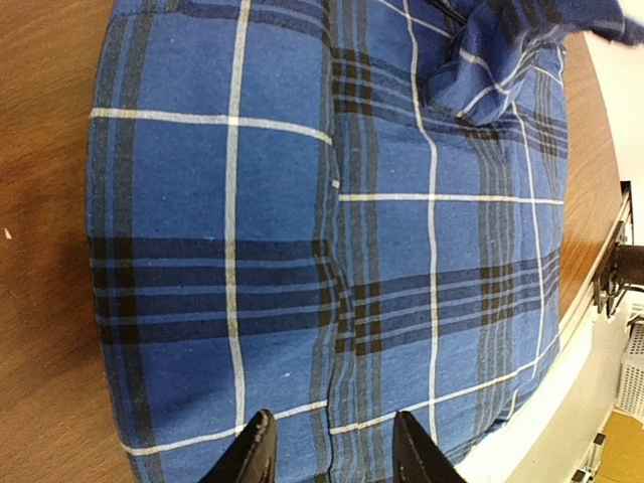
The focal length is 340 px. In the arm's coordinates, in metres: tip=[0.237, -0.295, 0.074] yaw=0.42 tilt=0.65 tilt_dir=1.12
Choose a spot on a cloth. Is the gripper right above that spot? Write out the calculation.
Cloth: at (325, 247)
Going straight down, the gripper lands at: (277, 375)
Error right in the image ≈ 0.026 m
Error up in the image ≈ 0.054 m
Image right, in the arm's axes = (cos(yaw), sin(yaw)) = (cos(0.42), sin(0.42)) = (0.913, 0.408)
Image up, in the arm's axes = (-sin(yaw), cos(yaw)) = (-0.408, 0.913)
Move = error right × image right + error up × image up = 0.026 × (0.913, 0.408) + 0.054 × (-0.408, 0.913) = (0.002, 0.060) m
Target = tip + move = (0.237, -0.295) + (0.002, 0.060) = (0.239, -0.235) m
Distance to move = √(0.002² + 0.060²) = 0.060 m
Lined up (within 0.02 m)? 0.060 ≥ 0.02, so no
